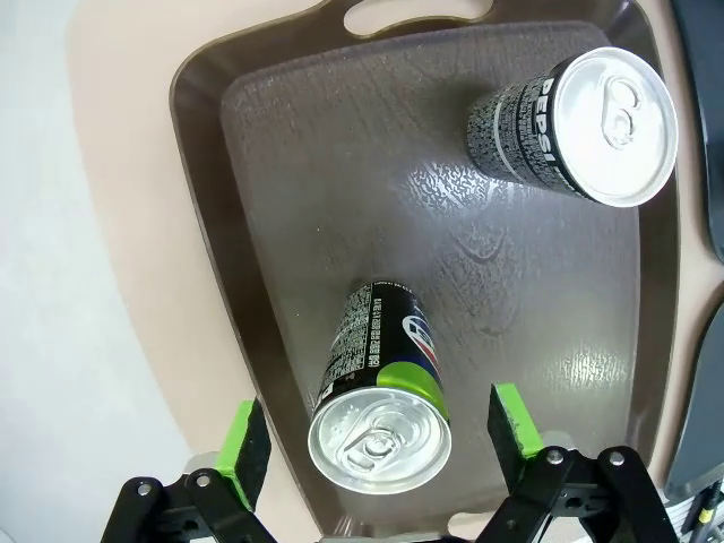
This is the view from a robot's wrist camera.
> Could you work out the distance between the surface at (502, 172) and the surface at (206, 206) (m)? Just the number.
0.154
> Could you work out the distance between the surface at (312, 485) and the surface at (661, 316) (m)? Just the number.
0.283
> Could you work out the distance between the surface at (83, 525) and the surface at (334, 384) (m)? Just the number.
0.484
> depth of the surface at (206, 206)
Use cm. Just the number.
21.0
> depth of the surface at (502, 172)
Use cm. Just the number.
18.3
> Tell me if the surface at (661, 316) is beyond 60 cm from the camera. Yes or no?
no
